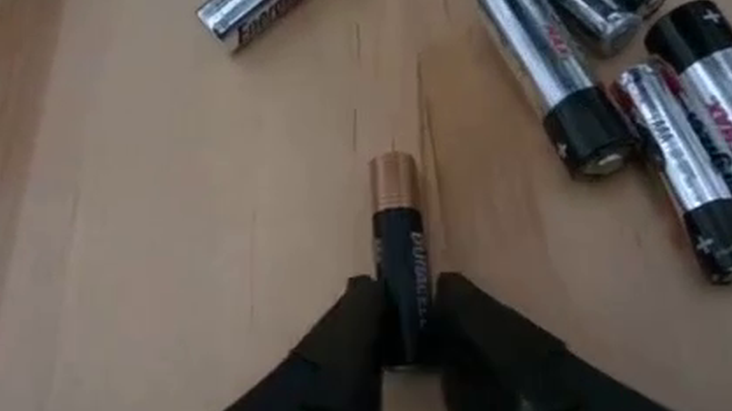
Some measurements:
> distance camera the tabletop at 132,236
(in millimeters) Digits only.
136
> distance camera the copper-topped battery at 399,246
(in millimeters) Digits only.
108
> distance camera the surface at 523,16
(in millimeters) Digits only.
120
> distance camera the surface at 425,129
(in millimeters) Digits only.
128
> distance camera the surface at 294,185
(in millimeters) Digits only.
131
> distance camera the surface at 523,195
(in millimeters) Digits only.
117
